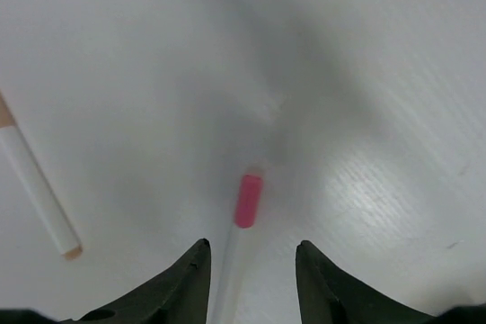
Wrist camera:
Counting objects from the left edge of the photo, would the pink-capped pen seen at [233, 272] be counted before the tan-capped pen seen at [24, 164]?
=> no
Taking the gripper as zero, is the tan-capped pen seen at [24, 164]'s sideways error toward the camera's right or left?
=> left
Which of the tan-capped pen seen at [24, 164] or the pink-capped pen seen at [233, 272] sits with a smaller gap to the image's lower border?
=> the pink-capped pen
